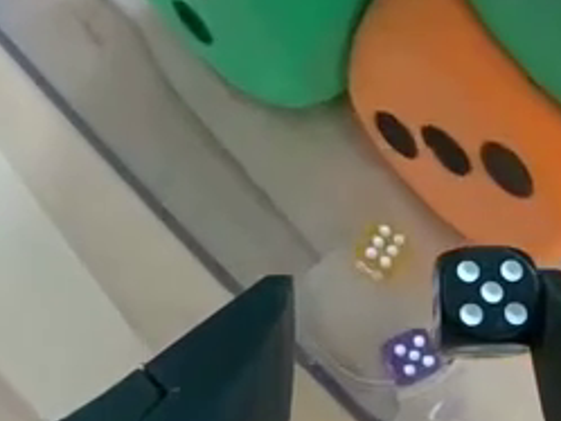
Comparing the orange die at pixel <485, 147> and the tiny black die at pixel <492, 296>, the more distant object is the orange die.
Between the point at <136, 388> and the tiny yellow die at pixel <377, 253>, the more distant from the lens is the tiny yellow die at pixel <377, 253>.
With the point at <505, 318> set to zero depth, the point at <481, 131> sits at 67mm.
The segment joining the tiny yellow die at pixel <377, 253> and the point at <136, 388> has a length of 161mm.
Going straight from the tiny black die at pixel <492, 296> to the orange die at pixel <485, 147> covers 76mm.
